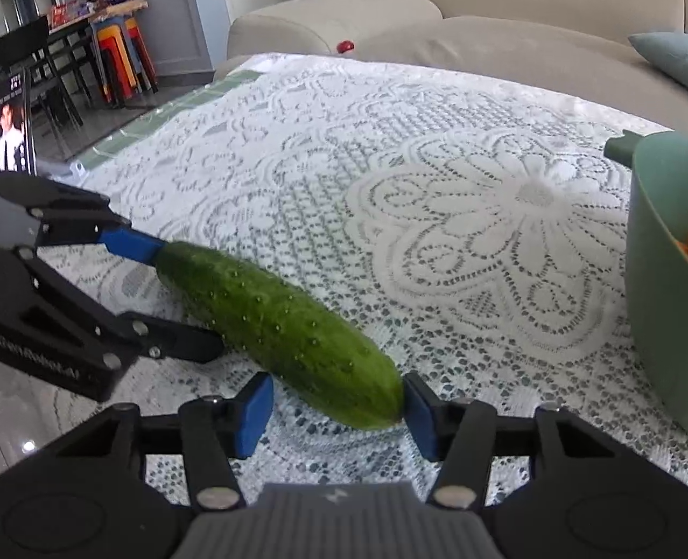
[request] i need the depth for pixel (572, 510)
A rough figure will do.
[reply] 5cm.
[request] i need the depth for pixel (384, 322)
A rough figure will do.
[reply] 19cm.
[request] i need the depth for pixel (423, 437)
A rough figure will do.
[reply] 10cm.
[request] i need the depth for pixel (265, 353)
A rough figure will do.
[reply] 14cm.
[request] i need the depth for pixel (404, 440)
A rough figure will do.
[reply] 15cm.
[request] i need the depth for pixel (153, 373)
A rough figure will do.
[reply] 18cm.
